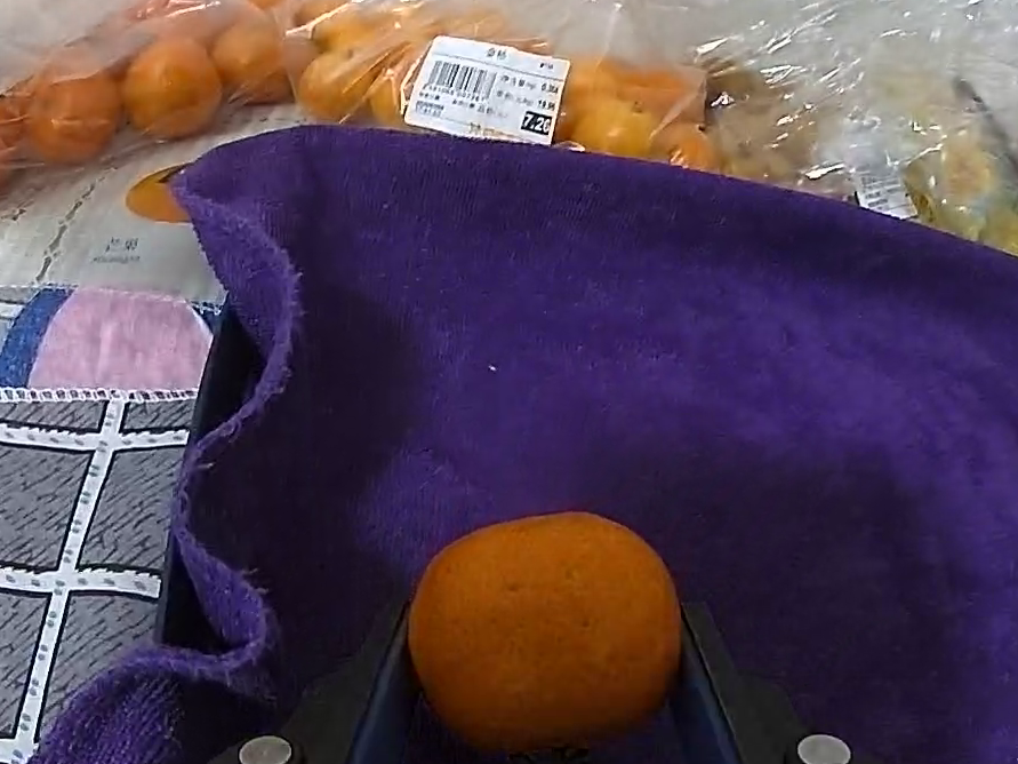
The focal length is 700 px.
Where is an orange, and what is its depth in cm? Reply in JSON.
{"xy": [543, 629], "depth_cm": 9.1}
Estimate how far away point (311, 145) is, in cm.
17.0
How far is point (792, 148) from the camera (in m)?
0.242
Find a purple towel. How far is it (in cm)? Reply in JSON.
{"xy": [886, 444], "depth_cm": 19.6}
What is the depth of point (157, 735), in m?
0.082
